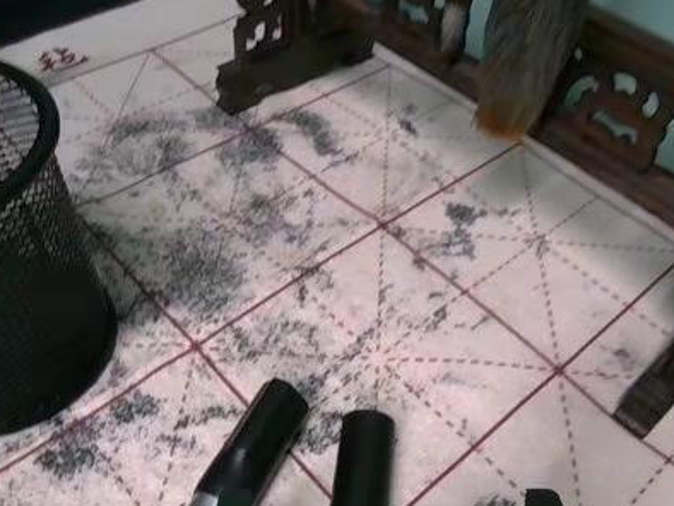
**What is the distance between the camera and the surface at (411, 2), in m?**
0.302 metres or so.

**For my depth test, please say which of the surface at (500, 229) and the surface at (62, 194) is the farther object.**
The surface at (500, 229), by depth.

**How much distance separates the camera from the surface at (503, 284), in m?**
0.286 metres or so.

